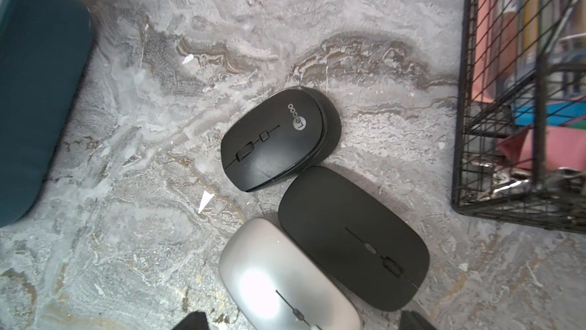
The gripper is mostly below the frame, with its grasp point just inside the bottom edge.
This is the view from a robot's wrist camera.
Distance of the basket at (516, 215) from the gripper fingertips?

16.9 centimeters

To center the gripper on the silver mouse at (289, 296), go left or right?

left

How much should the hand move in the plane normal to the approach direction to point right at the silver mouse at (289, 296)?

left: 1.2 centimeters / down: 3.3 centimeters

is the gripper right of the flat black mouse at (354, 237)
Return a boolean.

false

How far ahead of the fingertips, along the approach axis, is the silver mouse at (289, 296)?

4.1 centimeters

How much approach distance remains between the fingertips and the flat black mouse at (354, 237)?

6.2 centimeters

